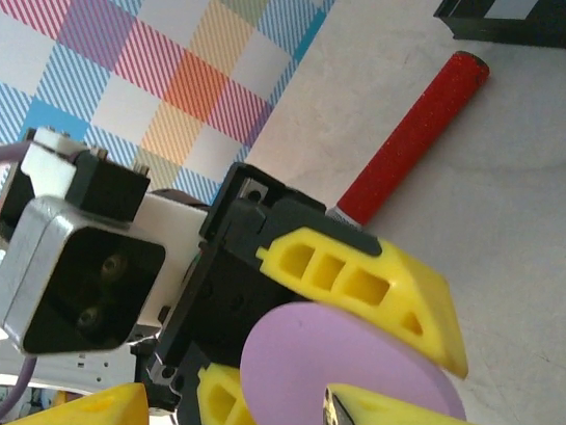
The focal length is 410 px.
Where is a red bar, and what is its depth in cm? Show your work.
Pixel: (465, 73)
Edge pixels: (399, 125), (428, 149)
Size in pixels = sqrt((428 - 399)^2 + (149 - 125)^2) = 38 px
Real size: about 3.7 cm
Distance = focal length * real size / size in pixels = 410 * 3.7 / 38 = 39.9 cm
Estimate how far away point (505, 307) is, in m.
0.323
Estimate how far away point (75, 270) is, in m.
0.111
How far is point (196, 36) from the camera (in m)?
0.652
